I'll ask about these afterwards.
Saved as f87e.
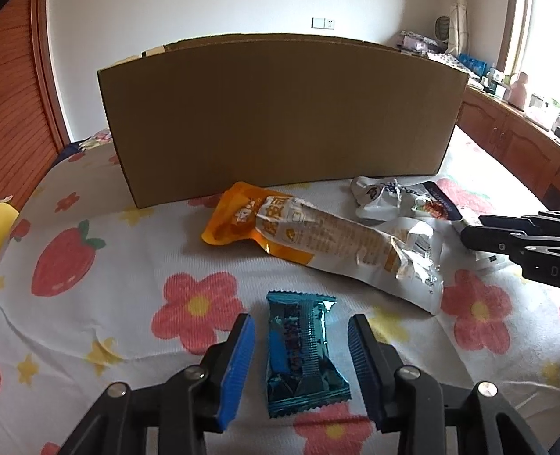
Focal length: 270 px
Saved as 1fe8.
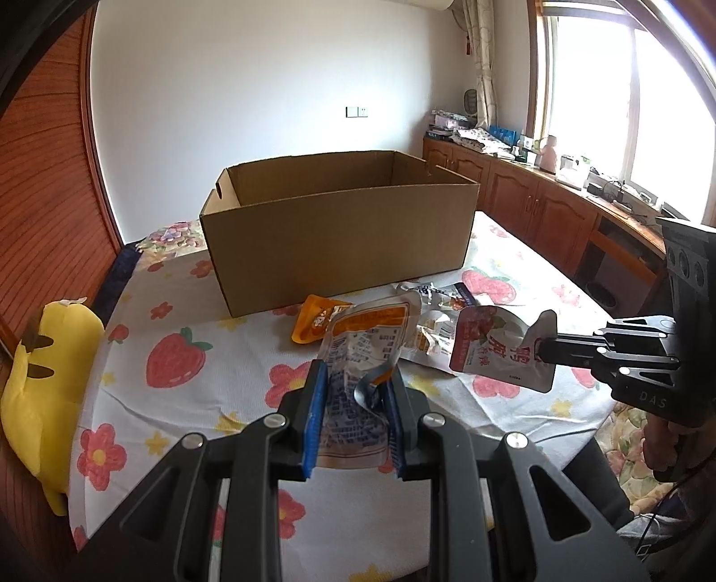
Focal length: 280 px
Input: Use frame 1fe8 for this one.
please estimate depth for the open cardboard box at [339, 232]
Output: 265 mm
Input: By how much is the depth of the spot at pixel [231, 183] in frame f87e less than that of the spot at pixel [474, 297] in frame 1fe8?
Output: 94 mm
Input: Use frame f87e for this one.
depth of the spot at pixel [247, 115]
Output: 180 mm
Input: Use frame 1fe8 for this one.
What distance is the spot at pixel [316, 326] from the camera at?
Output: 261 mm
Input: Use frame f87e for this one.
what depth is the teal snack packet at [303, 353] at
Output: 111 mm
